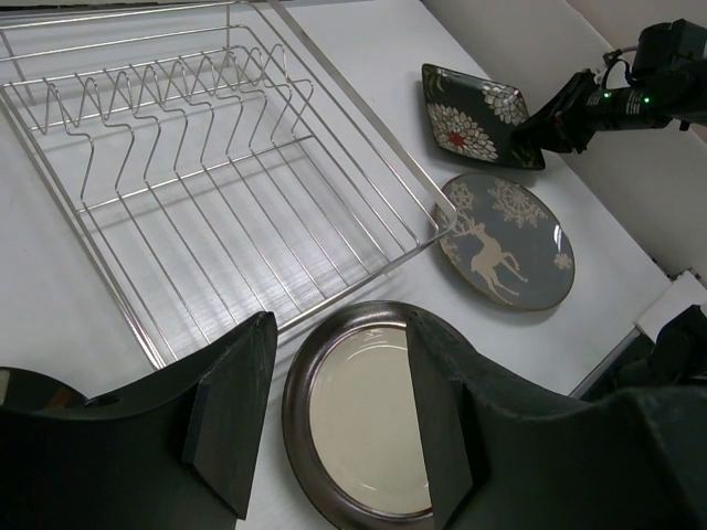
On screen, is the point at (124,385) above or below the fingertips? The point at (124,385) appears below the fingertips in the frame.
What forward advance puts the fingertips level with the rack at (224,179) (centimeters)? The rack is 30.8 cm ahead.
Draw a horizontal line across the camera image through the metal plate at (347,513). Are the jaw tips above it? Yes.
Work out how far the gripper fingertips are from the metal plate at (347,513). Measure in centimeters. 27.6 cm, roughly.
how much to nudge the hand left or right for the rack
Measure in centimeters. 14.3 cm to the left to line up with the rack.
